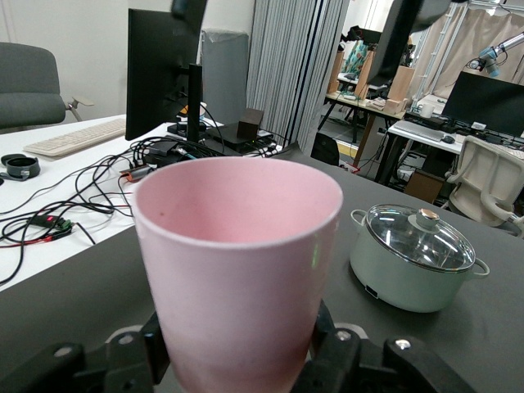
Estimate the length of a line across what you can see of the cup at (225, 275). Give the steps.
True size ~ 5.4 cm
Opposite edges: (147, 275), (325, 275)
Apparent size = 325 - 147 = 178 px
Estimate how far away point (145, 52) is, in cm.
79.2
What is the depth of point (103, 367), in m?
0.103
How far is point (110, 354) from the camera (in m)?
0.108
